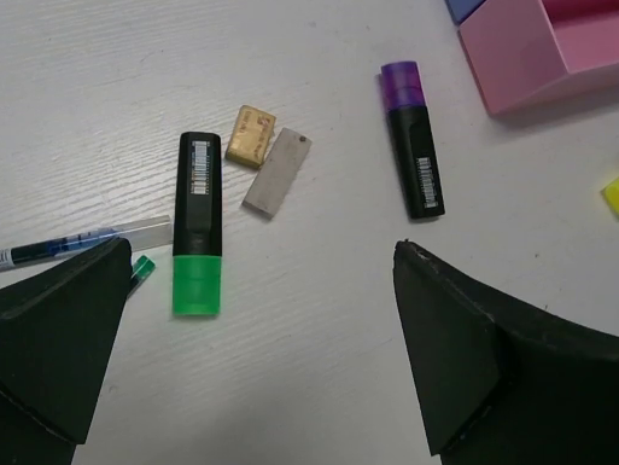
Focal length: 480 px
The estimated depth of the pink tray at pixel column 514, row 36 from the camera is 30 centimeters.
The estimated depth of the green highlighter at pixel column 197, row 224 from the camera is 26 centimeters.
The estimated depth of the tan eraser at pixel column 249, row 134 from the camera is 28 centimeters.
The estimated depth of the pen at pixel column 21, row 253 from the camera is 25 centimeters.
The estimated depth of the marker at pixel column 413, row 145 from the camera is 31 centimeters.
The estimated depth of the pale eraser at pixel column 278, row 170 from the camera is 28 centimeters.
